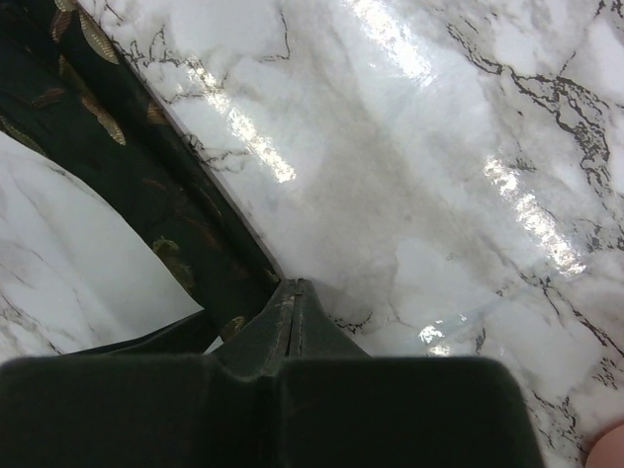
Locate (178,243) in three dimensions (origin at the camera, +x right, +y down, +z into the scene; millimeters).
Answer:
(-51, 4, 149)

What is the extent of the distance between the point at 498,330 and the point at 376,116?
0.288 ft

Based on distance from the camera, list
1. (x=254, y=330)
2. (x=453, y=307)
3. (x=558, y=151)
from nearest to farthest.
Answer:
(x=254, y=330)
(x=558, y=151)
(x=453, y=307)

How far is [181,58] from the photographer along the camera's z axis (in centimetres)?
13.8

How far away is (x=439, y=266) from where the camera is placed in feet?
0.451

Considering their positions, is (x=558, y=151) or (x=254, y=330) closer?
(x=254, y=330)

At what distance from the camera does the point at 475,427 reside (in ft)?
0.098

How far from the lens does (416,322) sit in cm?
14.5

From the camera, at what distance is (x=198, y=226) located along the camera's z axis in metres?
0.148

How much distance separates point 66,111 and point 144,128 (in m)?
0.030

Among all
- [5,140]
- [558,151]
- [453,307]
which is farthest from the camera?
[5,140]

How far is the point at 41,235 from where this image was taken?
0.178 metres

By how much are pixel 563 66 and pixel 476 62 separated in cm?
2.4

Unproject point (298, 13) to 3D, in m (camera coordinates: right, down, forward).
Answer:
(-0.004, -0.071, 0.125)

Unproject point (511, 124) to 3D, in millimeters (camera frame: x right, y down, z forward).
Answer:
(62, -34, 119)

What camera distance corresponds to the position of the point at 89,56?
141 mm

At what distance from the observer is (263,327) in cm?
9.6

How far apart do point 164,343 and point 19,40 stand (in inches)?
4.88

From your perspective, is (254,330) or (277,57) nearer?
(254,330)

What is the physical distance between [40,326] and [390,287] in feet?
0.581

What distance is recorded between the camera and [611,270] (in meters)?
0.124

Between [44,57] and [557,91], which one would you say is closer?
[557,91]

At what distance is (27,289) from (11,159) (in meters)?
0.065
